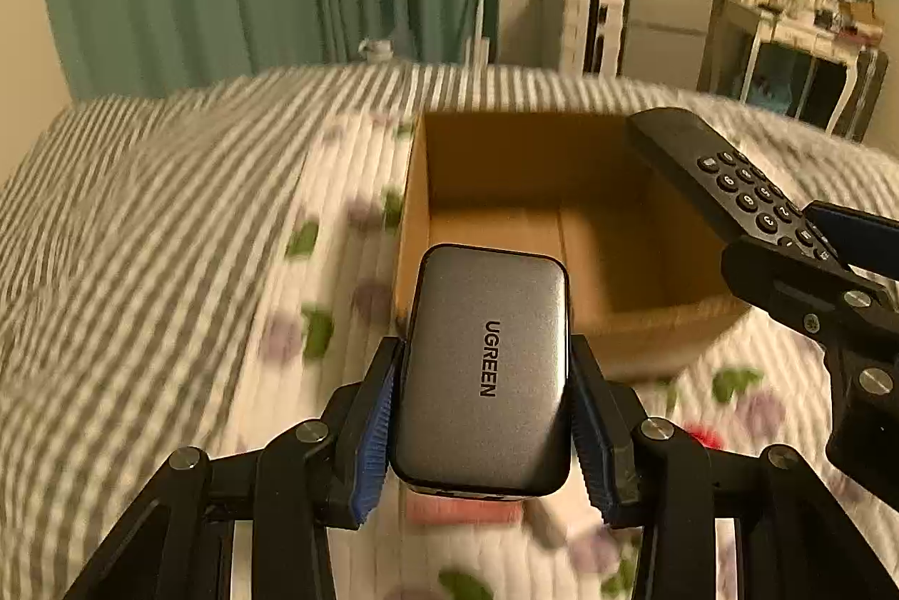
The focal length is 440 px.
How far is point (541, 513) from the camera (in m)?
0.231
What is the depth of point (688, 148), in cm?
13.5
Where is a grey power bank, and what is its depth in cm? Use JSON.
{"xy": [480, 416], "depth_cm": 9.5}
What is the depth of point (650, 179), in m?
0.395
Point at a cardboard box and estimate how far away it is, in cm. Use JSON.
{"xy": [551, 183], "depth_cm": 39.9}
